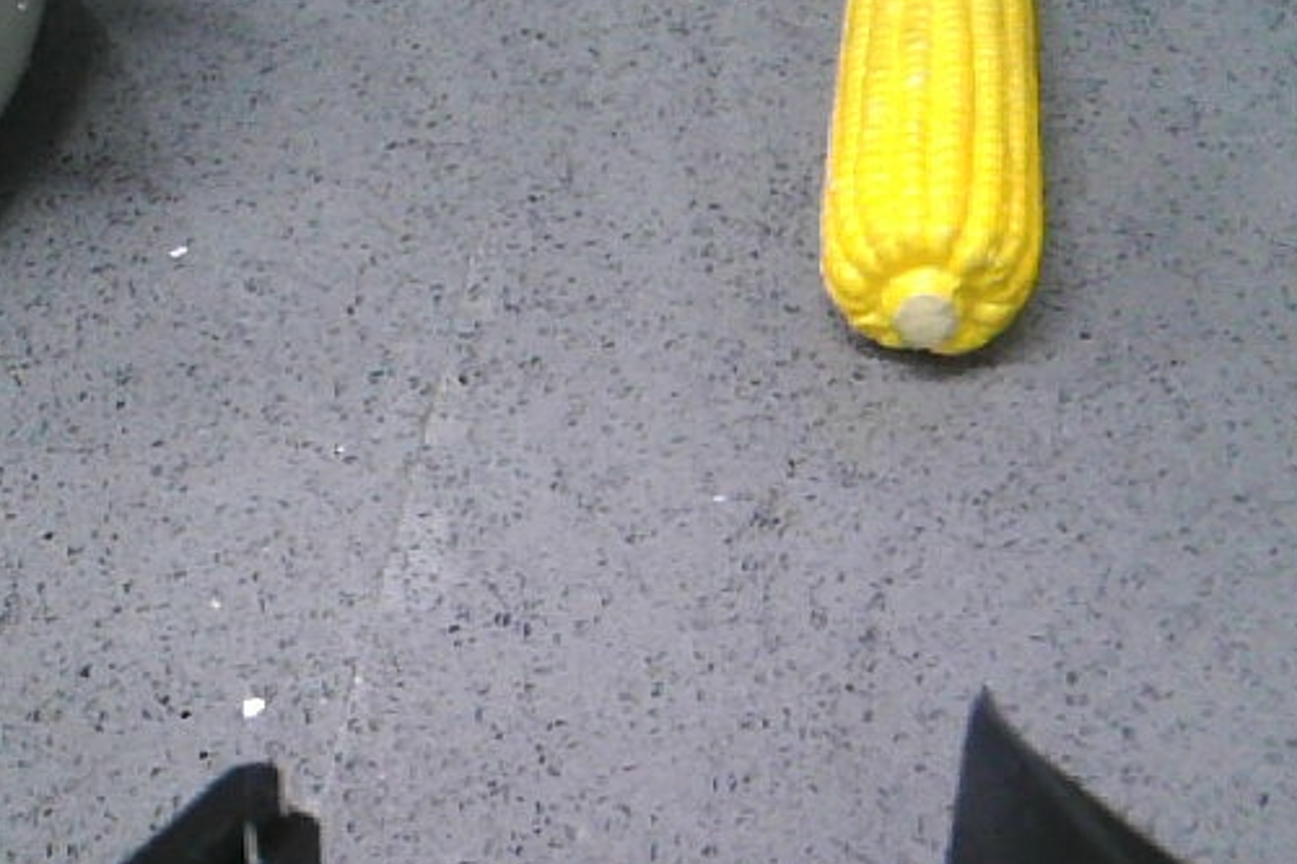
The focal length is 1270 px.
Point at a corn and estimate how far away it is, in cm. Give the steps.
Position in the image: (935, 151)
Opposite edges: (831, 128), (1036, 128)
Span in the image = 1036 − 831 = 205 px
Real span ≈ 4.6 cm
Distance = focal length × real span / span in the image = 1270 × 4.6 / 205 = 28.5 cm
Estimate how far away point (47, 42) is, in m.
0.388
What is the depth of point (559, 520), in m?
0.295
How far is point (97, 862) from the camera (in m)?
0.261
